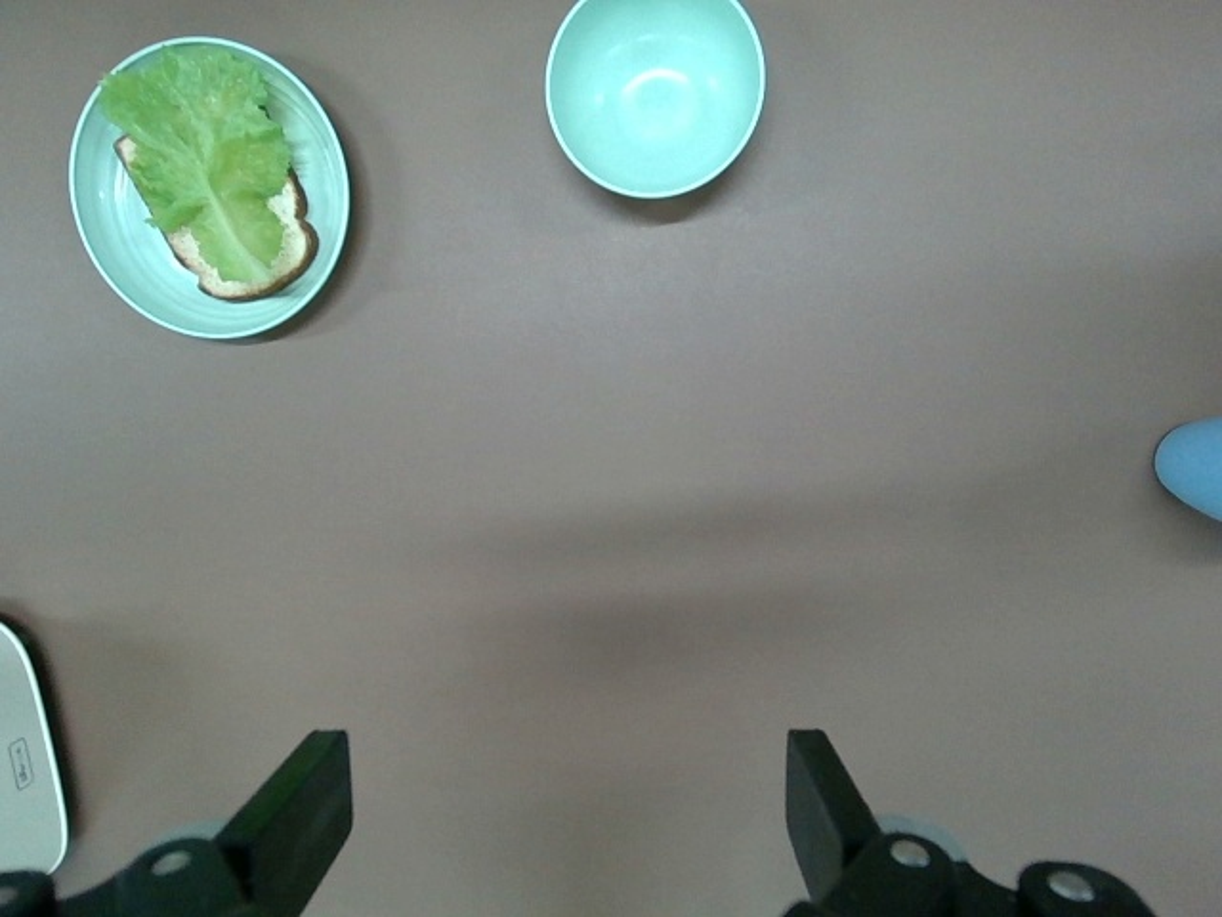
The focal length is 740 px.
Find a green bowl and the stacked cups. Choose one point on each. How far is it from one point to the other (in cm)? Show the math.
Green bowl: pixel (655, 92), depth ≈ 48.7 cm
Stacked cups: pixel (1194, 469), depth ≈ 46.7 cm
Offset in the image plane ≈ 42.3 cm
Depth offset = 48.7 − 46.7 = 2.0 cm
Total distance = √(offset in the image plane² + depth offset²) = √(42.3² + 2.0²) = 42.3 cm
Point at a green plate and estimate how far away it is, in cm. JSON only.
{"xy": [325, 172], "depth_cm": 51.4}
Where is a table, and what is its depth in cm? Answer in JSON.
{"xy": [568, 767], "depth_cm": 57.7}
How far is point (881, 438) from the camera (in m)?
0.523
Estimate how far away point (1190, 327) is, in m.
0.498
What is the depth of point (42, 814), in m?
0.581
